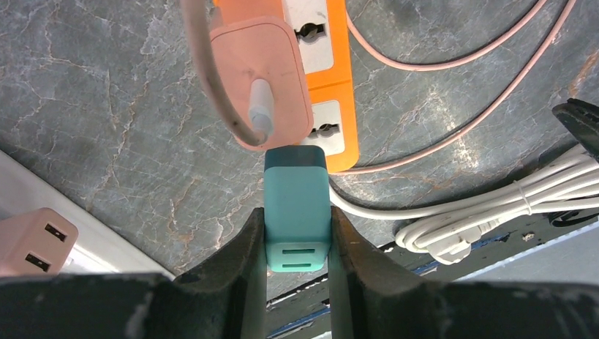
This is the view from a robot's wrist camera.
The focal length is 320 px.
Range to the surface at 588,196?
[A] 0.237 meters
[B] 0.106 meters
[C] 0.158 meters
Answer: A
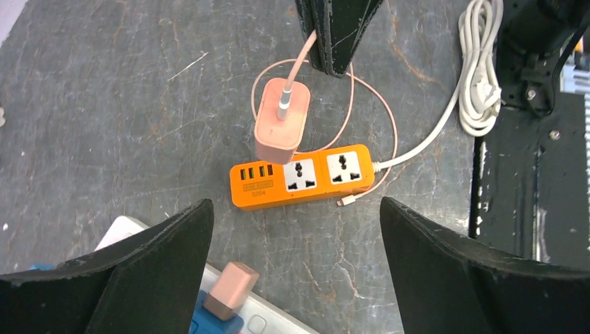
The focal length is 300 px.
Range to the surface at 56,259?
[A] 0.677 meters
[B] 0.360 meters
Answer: B
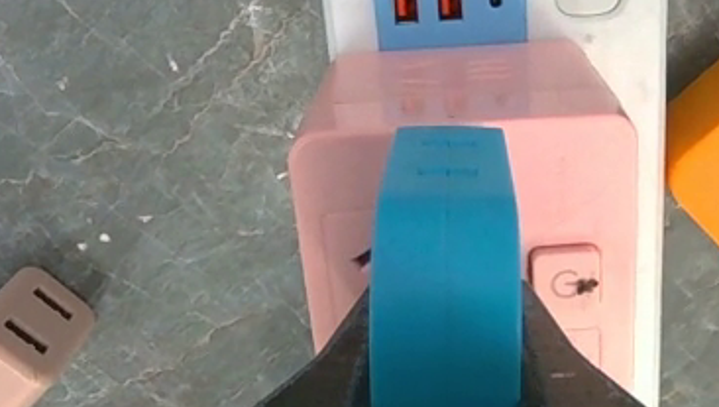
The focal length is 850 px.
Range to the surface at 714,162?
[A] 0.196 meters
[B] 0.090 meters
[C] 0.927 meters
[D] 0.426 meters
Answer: A
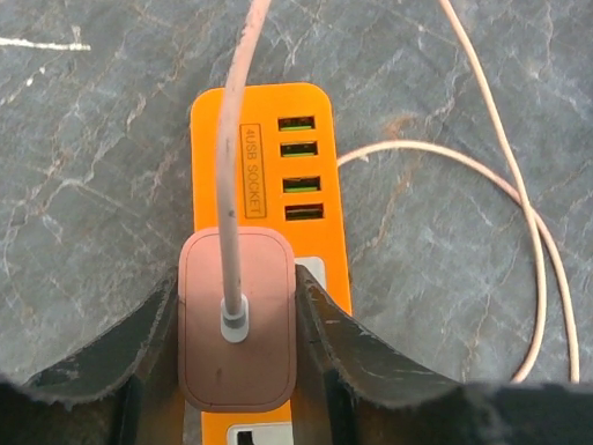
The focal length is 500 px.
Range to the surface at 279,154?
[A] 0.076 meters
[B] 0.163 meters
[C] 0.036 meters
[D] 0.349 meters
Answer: B
